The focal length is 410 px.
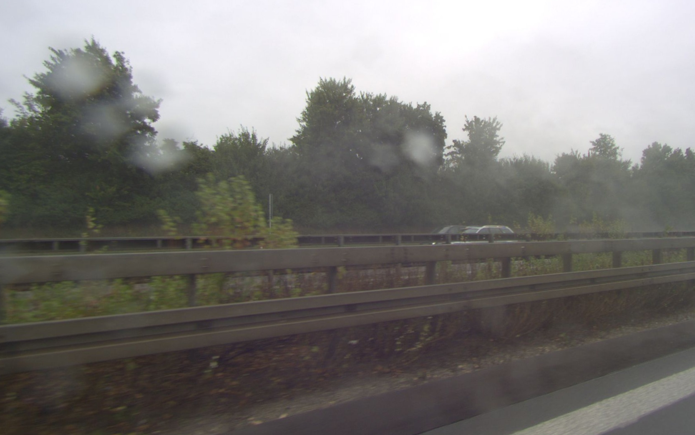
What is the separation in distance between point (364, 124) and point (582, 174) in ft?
109

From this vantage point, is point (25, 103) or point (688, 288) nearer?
point (688, 288)

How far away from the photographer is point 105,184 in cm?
2492

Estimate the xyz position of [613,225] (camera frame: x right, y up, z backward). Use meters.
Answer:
(7.81, -0.22, -11.70)

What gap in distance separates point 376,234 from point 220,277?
15.4ft

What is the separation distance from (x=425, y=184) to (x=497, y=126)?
12804 mm

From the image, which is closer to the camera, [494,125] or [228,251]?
[228,251]

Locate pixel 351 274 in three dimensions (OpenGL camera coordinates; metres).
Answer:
(0.05, -0.61, -4.61)

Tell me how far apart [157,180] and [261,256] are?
25025 mm

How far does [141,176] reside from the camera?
86.8ft

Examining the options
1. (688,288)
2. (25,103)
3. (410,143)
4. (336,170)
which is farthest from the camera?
(410,143)

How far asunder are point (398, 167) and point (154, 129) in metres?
18.0

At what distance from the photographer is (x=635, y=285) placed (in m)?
6.52

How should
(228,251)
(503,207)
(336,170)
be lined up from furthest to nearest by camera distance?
1. (503,207)
2. (336,170)
3. (228,251)

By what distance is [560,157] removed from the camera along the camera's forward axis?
5147 cm

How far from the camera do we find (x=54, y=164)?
2509 cm

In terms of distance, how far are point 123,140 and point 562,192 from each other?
41.8 m

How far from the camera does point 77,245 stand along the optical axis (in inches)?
233

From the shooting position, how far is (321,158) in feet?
103

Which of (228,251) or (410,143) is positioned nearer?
(228,251)

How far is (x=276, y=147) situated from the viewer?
3217 cm

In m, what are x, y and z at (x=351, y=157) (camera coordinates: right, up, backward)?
(0.32, 4.53, -32.35)

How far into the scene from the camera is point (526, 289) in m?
5.20
